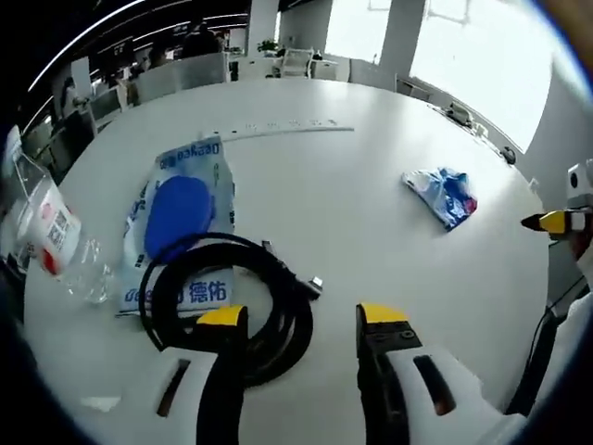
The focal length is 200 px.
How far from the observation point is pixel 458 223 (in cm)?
21.2

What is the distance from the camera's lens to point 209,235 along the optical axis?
0.151m

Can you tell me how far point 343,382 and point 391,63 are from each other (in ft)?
10.670

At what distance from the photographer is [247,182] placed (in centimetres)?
21.6

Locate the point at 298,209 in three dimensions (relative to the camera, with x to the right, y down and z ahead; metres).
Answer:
(-0.003, -0.010, 0.196)

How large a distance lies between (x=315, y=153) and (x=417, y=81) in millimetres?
2668

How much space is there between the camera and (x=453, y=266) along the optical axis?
0.169 meters

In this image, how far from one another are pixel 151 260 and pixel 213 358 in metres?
0.119

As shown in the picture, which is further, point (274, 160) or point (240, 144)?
point (240, 144)

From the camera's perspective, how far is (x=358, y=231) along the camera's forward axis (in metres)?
0.187

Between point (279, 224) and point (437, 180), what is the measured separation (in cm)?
20.9

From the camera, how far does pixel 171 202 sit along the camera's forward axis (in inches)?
6.53

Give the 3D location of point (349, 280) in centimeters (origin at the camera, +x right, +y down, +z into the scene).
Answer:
(3.9, 4.9, 15.2)

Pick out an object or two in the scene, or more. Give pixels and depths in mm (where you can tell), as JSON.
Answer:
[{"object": "coiled black cable", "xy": [232, 297]}, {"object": "flat tissue pack", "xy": [185, 198], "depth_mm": 171}, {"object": "white table", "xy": [352, 185], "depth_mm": 232}, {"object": "clear plastic bottle", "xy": [60, 241]}]

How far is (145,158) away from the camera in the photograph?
0.238m

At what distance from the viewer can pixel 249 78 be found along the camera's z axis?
7.359ft

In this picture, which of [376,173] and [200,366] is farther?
[376,173]

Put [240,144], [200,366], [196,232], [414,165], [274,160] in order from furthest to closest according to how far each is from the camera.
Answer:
[414,165] → [240,144] → [274,160] → [196,232] → [200,366]
